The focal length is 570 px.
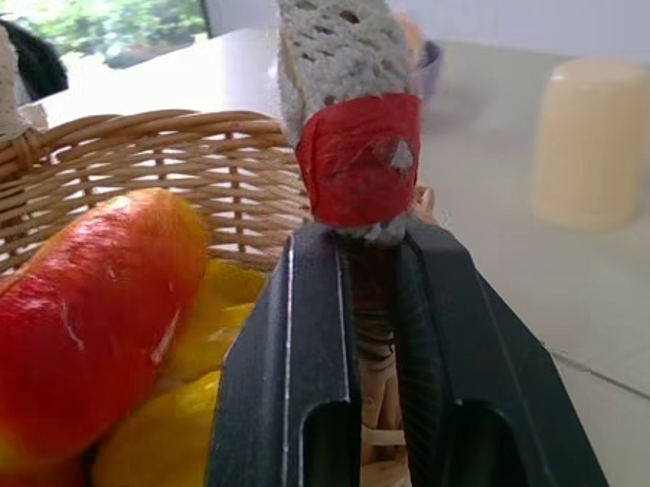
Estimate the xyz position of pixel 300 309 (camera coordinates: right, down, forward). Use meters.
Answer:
(-0.003, 0.008, 0.069)

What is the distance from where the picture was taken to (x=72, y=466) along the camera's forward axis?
0.531 feet

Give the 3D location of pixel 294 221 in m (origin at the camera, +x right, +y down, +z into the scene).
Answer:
(-0.013, -0.010, 0.246)

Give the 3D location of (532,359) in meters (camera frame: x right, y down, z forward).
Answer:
(0.024, 0.013, 0.066)

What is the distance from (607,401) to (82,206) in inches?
9.02

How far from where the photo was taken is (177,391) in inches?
6.44

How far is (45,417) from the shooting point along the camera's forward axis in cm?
13.8

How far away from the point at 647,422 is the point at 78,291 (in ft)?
0.68

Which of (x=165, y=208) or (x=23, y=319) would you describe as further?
(x=165, y=208)

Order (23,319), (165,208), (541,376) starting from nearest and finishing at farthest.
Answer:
1. (541,376)
2. (23,319)
3. (165,208)

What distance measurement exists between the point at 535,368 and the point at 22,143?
218mm

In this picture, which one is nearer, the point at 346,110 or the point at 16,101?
the point at 346,110

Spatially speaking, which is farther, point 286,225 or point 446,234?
point 286,225

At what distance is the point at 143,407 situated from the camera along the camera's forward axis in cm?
16.1

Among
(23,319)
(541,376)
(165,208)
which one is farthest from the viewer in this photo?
(165,208)

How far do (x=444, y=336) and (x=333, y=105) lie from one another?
0.03m

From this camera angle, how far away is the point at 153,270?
0.18 metres

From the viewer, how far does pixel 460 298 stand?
71 mm

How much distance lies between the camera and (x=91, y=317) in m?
0.15

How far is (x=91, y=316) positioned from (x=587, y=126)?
27.0 centimetres

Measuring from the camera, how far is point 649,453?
211 mm

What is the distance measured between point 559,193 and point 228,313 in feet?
0.71

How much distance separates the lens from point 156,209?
0.19 meters
